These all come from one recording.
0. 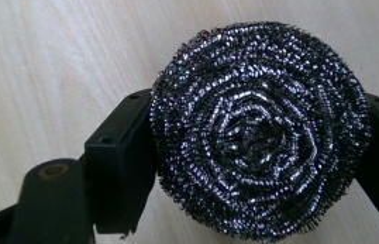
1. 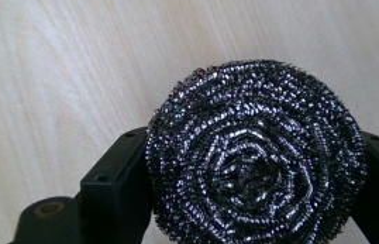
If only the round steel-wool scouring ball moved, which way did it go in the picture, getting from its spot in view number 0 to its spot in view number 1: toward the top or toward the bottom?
toward the bottom
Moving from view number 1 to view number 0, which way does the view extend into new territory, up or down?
down
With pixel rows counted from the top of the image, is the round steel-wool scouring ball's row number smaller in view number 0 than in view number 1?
yes
